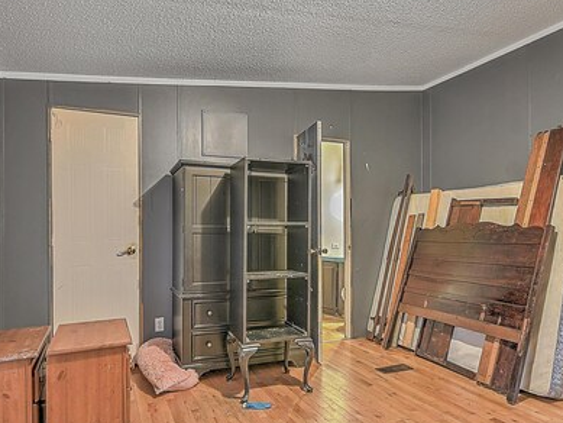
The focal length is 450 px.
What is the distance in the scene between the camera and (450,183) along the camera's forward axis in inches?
181

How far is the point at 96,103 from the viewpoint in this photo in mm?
4273

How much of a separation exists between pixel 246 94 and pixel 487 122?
2.36 meters

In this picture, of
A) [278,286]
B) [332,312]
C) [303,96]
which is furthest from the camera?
[332,312]

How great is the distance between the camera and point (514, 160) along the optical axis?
3.90m

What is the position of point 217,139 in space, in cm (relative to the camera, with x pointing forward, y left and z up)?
(449, 61, 69)

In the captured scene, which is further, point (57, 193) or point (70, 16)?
point (57, 193)

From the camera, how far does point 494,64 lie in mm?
4127

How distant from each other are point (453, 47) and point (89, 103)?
3.28m

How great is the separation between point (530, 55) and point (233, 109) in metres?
2.73

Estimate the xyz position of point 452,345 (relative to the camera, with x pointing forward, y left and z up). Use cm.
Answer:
(364, -146, -114)

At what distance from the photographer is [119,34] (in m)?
3.52

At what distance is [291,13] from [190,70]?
4.48 ft

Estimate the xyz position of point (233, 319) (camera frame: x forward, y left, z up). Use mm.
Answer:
(3460, 361, -840)

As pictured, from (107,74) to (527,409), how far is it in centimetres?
432

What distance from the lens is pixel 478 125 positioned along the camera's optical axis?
430 cm

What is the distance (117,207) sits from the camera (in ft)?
13.8

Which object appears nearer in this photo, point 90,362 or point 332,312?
point 90,362

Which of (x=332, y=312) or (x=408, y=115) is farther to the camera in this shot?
(x=332, y=312)

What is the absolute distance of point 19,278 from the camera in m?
4.01

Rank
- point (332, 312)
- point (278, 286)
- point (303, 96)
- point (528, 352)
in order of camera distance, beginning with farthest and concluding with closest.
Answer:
point (332, 312) → point (303, 96) → point (278, 286) → point (528, 352)

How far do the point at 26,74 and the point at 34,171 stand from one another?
84 centimetres

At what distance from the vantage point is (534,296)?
2944 millimetres
